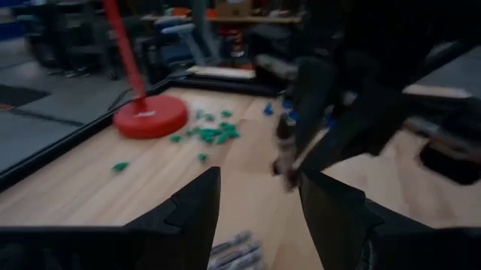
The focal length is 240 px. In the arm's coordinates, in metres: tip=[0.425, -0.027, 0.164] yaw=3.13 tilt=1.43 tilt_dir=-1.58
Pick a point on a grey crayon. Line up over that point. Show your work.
Grey crayon: at (243, 236)
Going straight down, the gripper lands: below the picture
Gap right in the picture ≈ -0.009 m
Gap up in the picture ≈ 0.099 m
Picture right, in the arm's axes = (cos(yaw), sin(yaw)) = (cos(3.13), sin(3.13)) = (-1.000, 0.012)
Picture up, in the arm's axes = (-sin(yaw), cos(yaw)) = (-0.012, -1.000)
Move = gap right × picture right + gap up × picture up = -0.009 × (-1.000, 0.012) + 0.099 × (-0.012, -1.000) = (0.008, -0.099) m
Target = tip + move = (0.425, -0.027) + (0.008, -0.099) = (0.433, -0.126) m
Distance to move = √(0.008² + (-0.099)²) = 0.099 m
Lined up before moving (within 0.02 m)? 0.099 ≥ 0.02, so no
